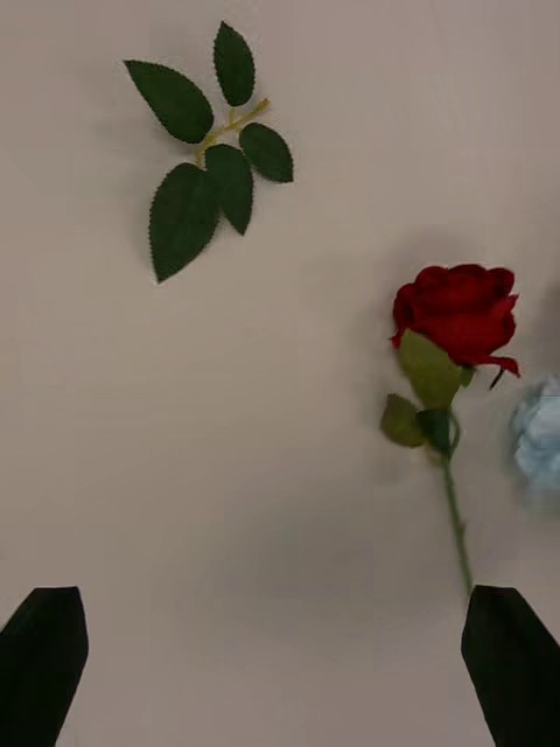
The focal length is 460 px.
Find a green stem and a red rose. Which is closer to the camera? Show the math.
Green stem: at (457, 525), depth ≈ 36.9 cm
Red rose: at (469, 315), depth ≈ 30.3 cm
Compare the depths: 30.3 < 36.9
Closer to the camera: red rose
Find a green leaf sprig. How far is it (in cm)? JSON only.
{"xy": [187, 208], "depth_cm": 30.0}
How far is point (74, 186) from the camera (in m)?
0.292
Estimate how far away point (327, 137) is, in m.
0.331
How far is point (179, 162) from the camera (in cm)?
30.6
